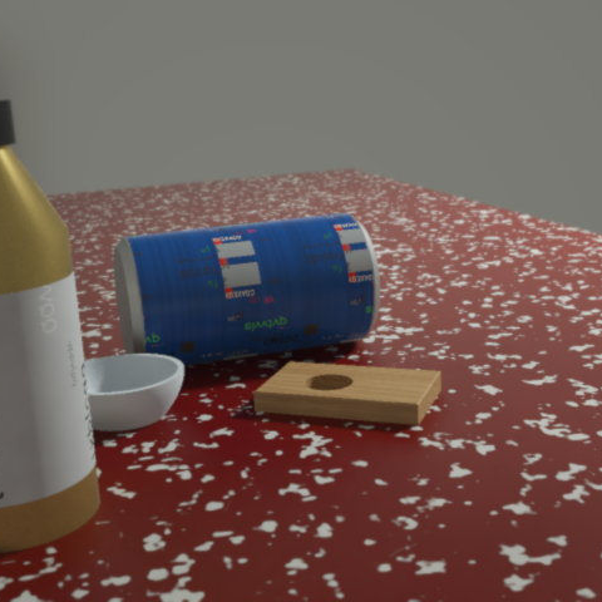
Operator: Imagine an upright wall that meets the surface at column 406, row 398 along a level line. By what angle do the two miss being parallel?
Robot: Around 88°
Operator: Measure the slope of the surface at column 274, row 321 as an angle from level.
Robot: Around 73°
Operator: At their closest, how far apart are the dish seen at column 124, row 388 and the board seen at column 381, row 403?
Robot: Around 30 millimeters
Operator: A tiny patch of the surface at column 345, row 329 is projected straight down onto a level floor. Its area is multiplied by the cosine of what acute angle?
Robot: Around 52°
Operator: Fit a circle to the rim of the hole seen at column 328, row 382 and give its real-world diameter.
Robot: Around 21 millimeters
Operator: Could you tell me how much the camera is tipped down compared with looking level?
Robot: Around 14°
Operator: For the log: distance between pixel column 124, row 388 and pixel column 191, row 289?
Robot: Around 54 millimeters
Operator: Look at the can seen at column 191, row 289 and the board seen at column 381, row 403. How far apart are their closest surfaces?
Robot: Around 22 millimeters
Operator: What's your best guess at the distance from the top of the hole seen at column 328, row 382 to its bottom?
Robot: Around 6 millimeters
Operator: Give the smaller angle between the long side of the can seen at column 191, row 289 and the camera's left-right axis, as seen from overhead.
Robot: Around 18°
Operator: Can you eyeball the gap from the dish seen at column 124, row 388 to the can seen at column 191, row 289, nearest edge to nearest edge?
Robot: Around 8 millimeters
